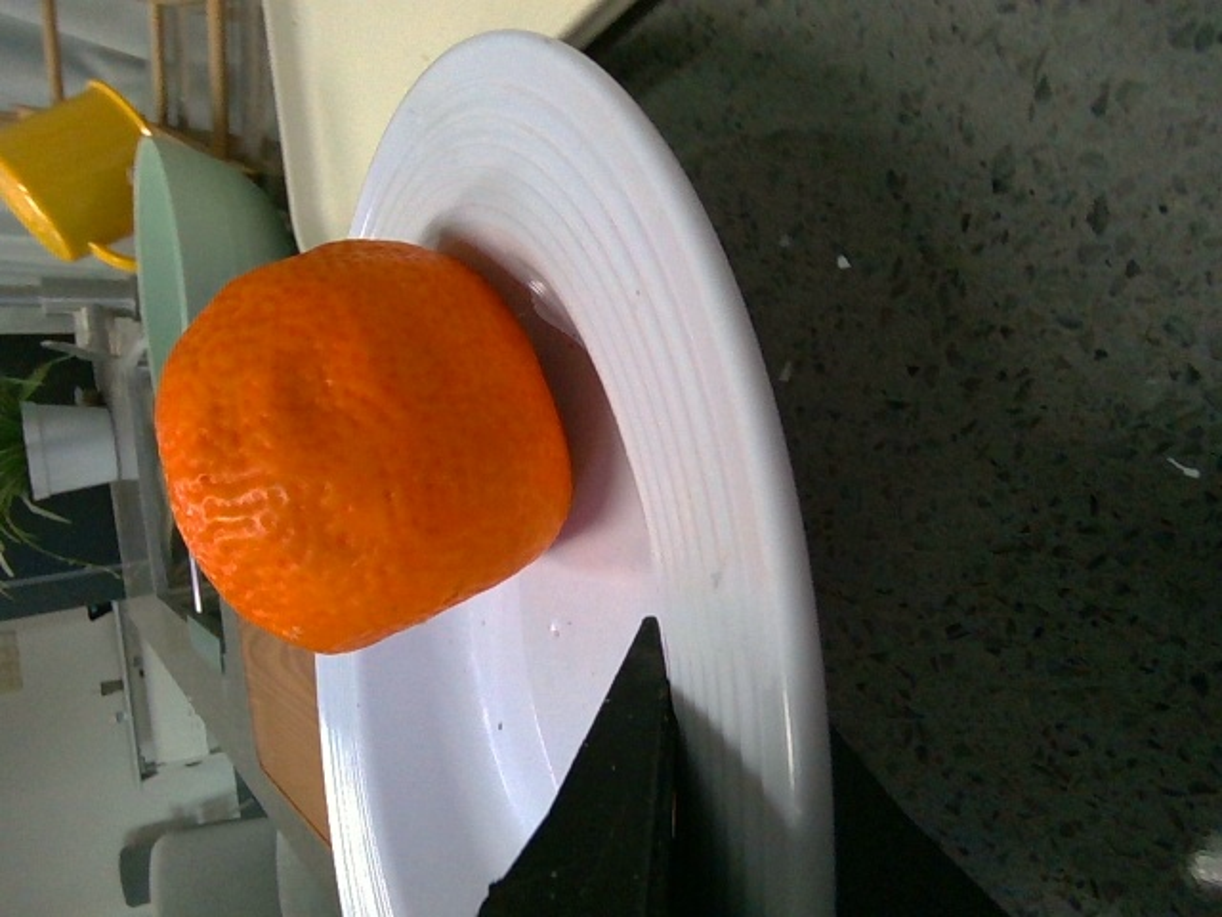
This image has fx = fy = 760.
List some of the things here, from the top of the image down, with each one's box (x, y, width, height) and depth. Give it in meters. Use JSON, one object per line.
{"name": "yellow mug", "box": [0, 80, 151, 191], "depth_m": 0.382}
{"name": "light green bowl", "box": [134, 136, 160, 250], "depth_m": 0.291}

